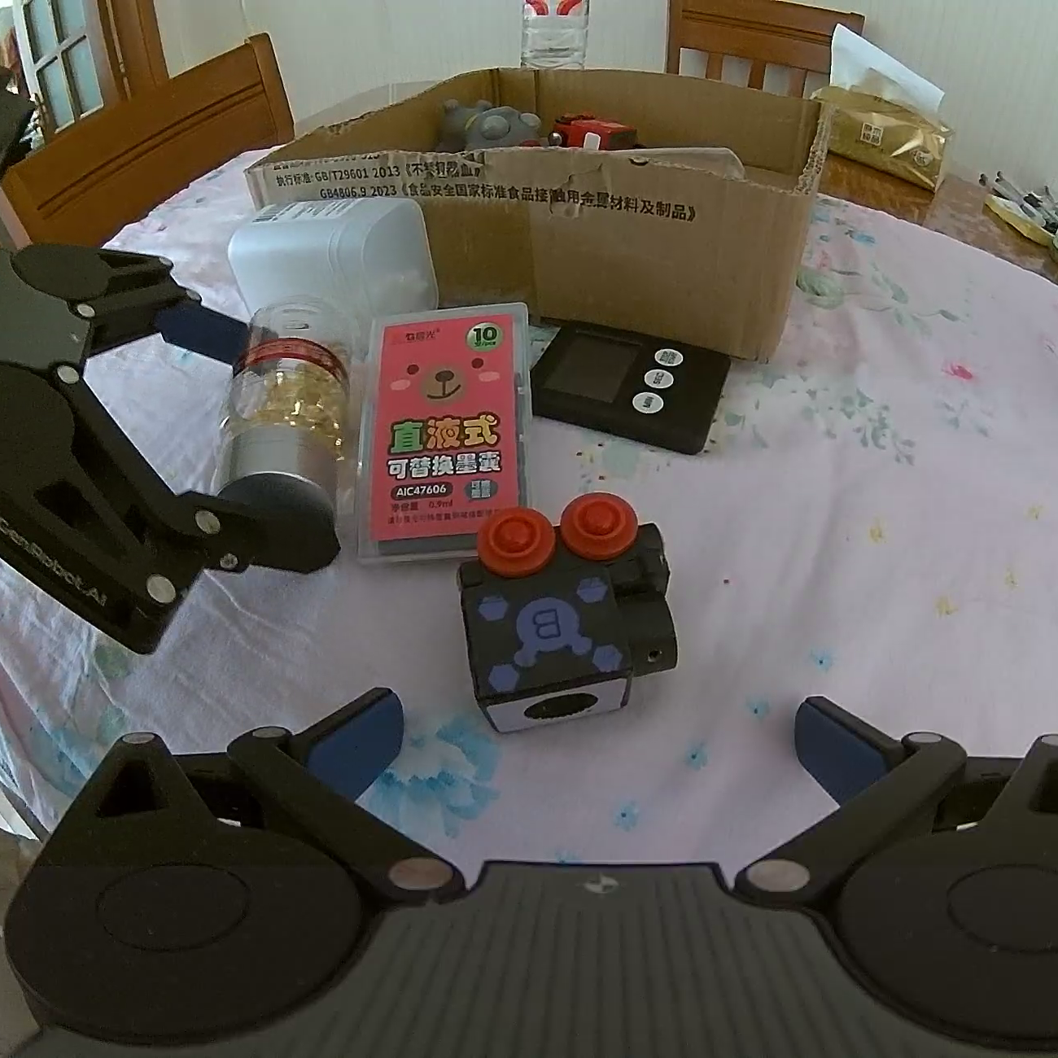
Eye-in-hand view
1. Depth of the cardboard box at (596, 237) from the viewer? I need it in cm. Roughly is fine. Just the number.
20
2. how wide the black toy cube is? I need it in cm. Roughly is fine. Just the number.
5
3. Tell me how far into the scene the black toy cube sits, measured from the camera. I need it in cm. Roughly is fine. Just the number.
14
